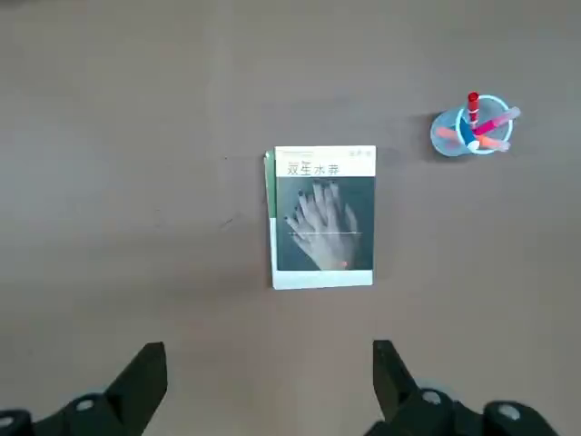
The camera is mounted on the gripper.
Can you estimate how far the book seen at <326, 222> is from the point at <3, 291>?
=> Approx. 60.6 centimetres
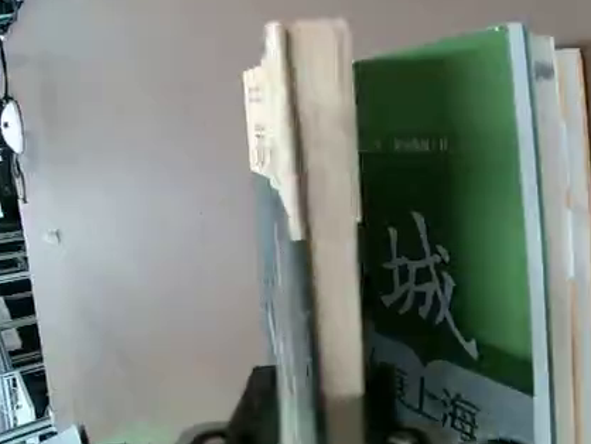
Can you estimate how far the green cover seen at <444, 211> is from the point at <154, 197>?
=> Approx. 48.0 centimetres
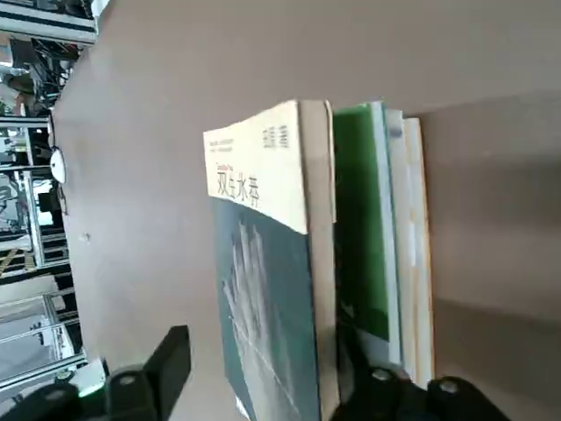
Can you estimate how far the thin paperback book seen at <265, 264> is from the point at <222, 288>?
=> Approx. 10.8 centimetres
